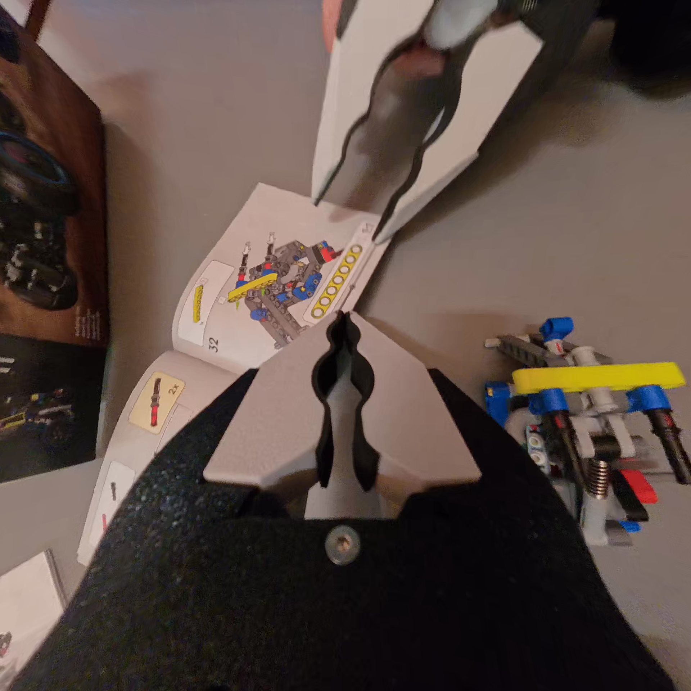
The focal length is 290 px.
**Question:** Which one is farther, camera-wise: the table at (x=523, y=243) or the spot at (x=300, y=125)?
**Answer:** Between the spot at (x=300, y=125) and the table at (x=523, y=243), the one that lies farther from the camera is the spot at (x=300, y=125).

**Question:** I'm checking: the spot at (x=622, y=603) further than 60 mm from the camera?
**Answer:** yes

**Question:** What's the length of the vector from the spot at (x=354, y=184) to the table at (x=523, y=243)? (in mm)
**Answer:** The 3D distance between the spot at (x=354, y=184) and the table at (x=523, y=243) comes to 116 mm.

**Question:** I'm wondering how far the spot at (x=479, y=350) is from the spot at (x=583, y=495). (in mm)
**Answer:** The estimated distance from the spot at (x=479, y=350) to the spot at (x=583, y=495) is 81 mm.

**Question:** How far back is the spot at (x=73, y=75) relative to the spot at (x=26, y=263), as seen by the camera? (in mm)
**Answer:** The distance from the camera to the spot at (x=73, y=75) exceeds that to the spot at (x=26, y=263) by 85 mm.

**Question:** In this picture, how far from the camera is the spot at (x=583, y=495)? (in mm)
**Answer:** Seen from the camera, the spot at (x=583, y=495) lies at a depth of 120 mm.

